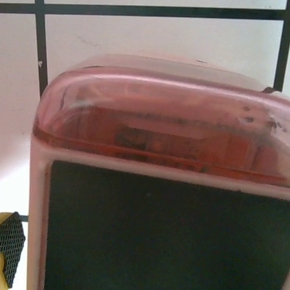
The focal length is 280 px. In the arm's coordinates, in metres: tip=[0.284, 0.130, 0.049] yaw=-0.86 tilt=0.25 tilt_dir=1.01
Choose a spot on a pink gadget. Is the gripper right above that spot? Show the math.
Pink gadget: at (182, 184)
Where the gripper would land: (143, 177)
Offset right in the picture ≈ 0.010 m
Offset up in the picture ≈ 0.031 m (as if seen from straight overhead; perspective puts the point's pixel below the landing spot)
Picture right, in the arm's axes = (cos(yaw), sin(yaw)) = (cos(-0.86), sin(-0.86)) = (0.652, -0.758)
Picture up, in the arm's axes = (-sin(yaw), cos(yaw)) = (0.758, 0.652)
Move = offset right * picture right + offset up * picture up = 0.010 * (0.652, -0.758) + 0.031 * (0.758, 0.652) = (0.030, 0.013) m
New position = tip + move = (0.284, 0.130) + (0.030, 0.013) = (0.314, 0.143) m
Length of the move = sqrt(0.030^2 + 0.013^2) = 0.033 m
Lined up (within 0.02 m)? 0.033 >= 0.02, so no
